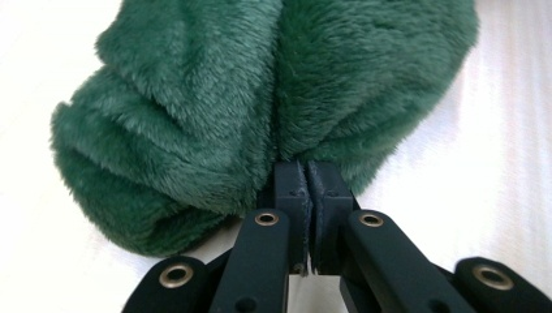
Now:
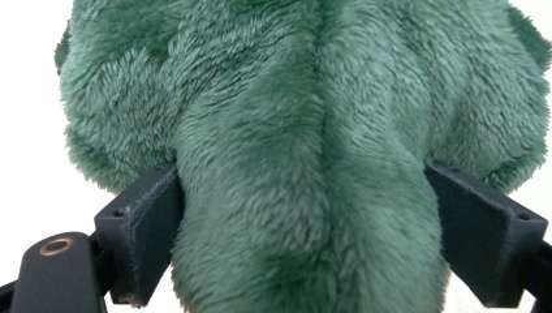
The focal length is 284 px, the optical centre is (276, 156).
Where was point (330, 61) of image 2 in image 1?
out of view
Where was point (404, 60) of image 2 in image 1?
out of view
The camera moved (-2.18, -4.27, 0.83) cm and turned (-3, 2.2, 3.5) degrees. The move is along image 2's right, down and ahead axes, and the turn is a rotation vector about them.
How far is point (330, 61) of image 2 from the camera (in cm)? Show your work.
Same point in image 1: out of view, so can't triangulate
Depth by eye ≈ 7.6 cm
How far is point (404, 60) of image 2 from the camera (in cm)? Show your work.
Same point in image 1: out of view, so can't triangulate
Depth by eye ≈ 8.1 cm
